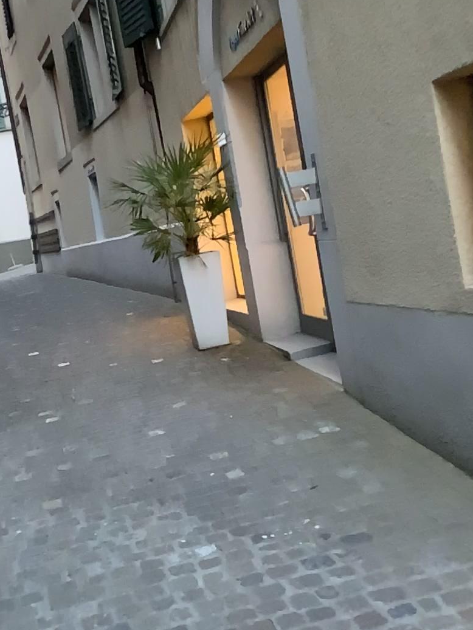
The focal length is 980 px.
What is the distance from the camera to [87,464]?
15.1 feet

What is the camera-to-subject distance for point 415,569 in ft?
9.95

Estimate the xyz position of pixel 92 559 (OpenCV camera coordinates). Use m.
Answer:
(-0.50, 0.85, 3.47)

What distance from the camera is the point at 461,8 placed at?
312 cm

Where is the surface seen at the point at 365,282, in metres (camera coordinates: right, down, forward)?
(0.61, -0.16, 4.62)

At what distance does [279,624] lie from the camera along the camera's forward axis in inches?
111

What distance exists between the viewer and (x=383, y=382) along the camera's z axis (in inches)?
180

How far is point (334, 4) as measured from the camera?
4204mm

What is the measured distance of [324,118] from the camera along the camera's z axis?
183 inches

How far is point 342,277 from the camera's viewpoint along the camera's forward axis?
4.92 meters

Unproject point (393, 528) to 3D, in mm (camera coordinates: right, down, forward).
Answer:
(528, 717, 3371)

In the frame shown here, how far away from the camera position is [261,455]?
4354 millimetres
